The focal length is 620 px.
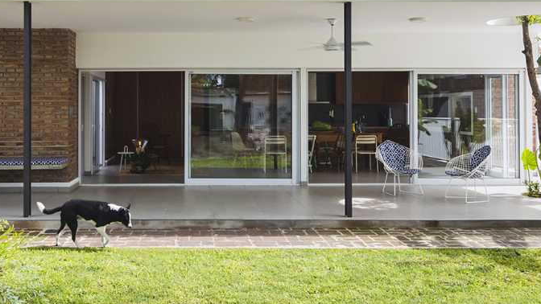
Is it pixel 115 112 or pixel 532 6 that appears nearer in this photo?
pixel 532 6

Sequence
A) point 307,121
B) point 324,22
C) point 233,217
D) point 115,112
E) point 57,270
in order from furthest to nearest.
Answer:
point 115,112
point 307,121
point 324,22
point 233,217
point 57,270

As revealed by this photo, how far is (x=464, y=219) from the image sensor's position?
8428 millimetres

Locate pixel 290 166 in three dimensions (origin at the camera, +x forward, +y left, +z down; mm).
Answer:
(11509, -327, 246)

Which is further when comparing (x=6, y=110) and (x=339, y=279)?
(x=6, y=110)

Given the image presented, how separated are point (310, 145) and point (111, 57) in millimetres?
4111

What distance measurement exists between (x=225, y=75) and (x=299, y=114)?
1.52 metres

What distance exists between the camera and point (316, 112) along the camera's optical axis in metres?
12.2

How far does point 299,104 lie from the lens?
447 inches

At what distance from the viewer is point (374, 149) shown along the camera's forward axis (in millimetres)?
14280

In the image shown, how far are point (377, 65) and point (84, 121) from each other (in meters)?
5.62

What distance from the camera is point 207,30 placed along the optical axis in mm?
10646

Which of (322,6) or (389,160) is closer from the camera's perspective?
(322,6)

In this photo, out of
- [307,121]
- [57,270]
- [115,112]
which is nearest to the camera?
[57,270]

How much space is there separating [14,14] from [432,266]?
628 centimetres

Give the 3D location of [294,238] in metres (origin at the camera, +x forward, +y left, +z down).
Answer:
(7.41, -0.25, 0.98)

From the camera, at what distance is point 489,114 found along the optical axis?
1193cm

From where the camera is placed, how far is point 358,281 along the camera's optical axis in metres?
5.70

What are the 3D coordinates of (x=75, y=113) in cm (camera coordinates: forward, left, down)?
(1074, 351, -68)

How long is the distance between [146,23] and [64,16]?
4.75 ft

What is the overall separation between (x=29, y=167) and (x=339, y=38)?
5.79m

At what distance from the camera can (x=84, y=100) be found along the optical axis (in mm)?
11622

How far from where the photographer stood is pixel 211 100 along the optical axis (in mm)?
11125
